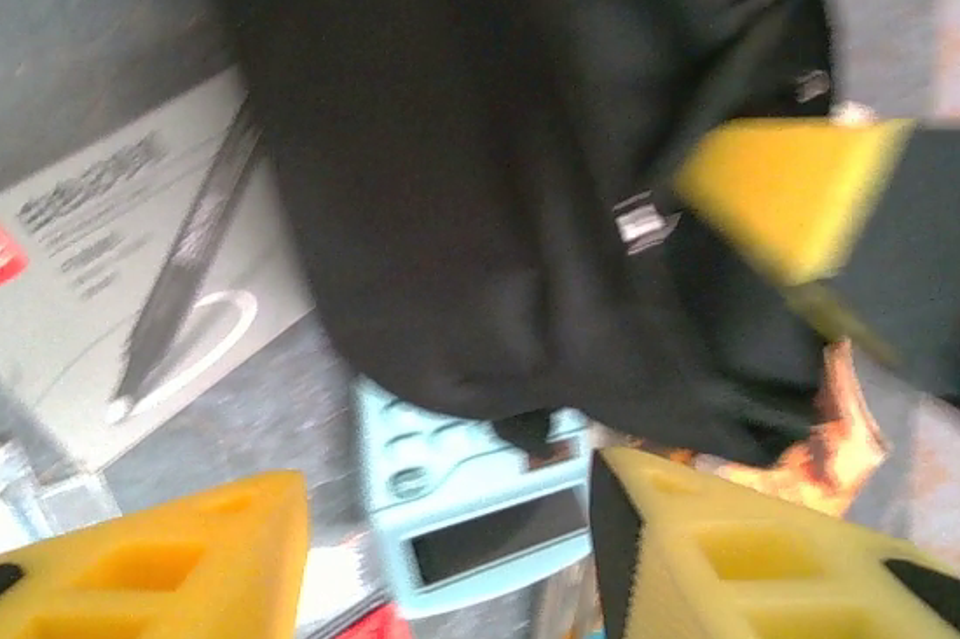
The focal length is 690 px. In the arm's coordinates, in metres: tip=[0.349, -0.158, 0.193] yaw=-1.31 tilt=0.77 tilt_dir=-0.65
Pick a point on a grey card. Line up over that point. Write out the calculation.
Grey card: pixel (81, 283)
Going straight down, the gripper lands at: (164, 342)
Offset right in the picture ≈ -0.022 m
Offset up in the picture ≈ 0.020 m
Picture right, in the arm's axes = (cos(yaw), sin(yaw)) = (cos(-1.31), sin(-1.31)) = (0.258, -0.966)
Picture up, in the arm's axes = (-sin(yaw), cos(yaw)) = (0.966, 0.258)
Move = offset right * picture right + offset up * picture up = -0.022 * (0.258, -0.966) + 0.020 * (0.966, 0.258) = (0.014, 0.026) m
Target = tip + move = (0.349, -0.158) + (0.014, 0.026) = (0.363, -0.132) m
Distance to move = sqrt(0.014^2 + 0.026^2) = 0.030 m
Lined up to begin with (within 0.02 m)? 0.030 >= 0.02, so no
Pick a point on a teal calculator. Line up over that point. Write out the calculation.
Teal calculator: pixel (465, 510)
Going straight down, the gripper lands at: (164, 342)
Offset right in the picture ≈ 0.121 m
Offset up in the picture ≈ -0.086 m
Picture right, in the arm's axes = (cos(yaw), sin(yaw)) = (cos(-1.31), sin(-1.31)) = (0.258, -0.966)
Picture up, in the arm's axes = (-sin(yaw), cos(yaw)) = (0.966, 0.258)
Move = offset right * picture right + offset up * picture up = 0.121 * (0.258, -0.966) + (-0.086) * (0.966, 0.258) = (-0.052, -0.139) m
Target = tip + move = (0.349, -0.158) + (-0.052, -0.139) = (0.297, -0.297) m
Distance to move = sqrt((-0.052)^2 + (-0.139)^2) = 0.148 m
Lined up to begin with (within 0.02 m)? 0.148 >= 0.02, so no
